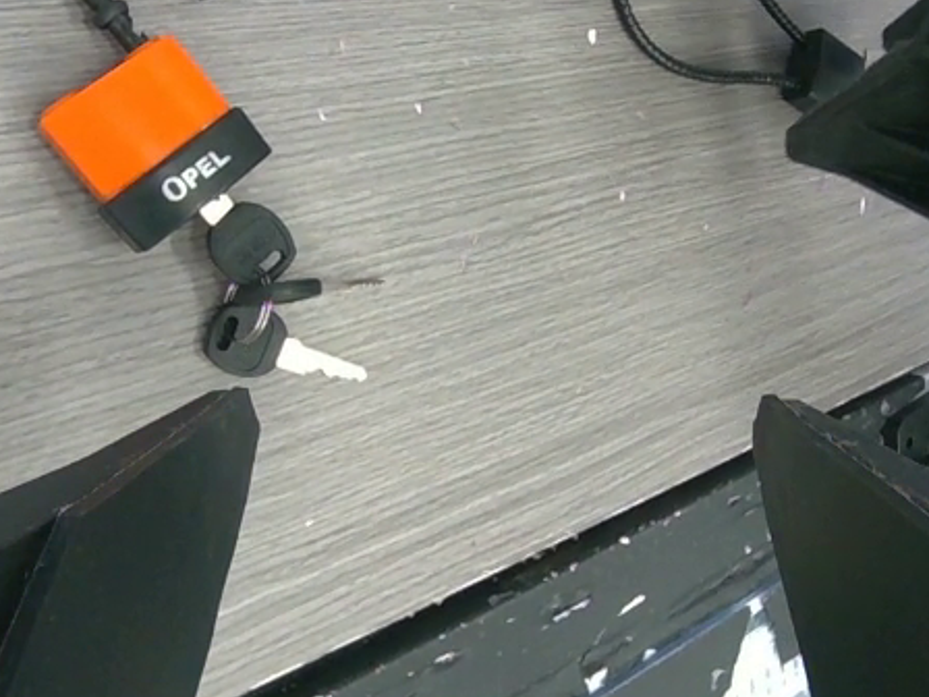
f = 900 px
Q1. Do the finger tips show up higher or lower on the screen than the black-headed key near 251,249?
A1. Lower.

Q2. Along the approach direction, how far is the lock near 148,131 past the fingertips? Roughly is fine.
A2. Around 10 cm.

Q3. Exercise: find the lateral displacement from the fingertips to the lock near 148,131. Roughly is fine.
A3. Left by 9 cm.

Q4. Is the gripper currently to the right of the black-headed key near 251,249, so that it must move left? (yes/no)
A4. Yes.

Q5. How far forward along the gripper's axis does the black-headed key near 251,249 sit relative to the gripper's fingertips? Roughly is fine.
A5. Around 9 cm.

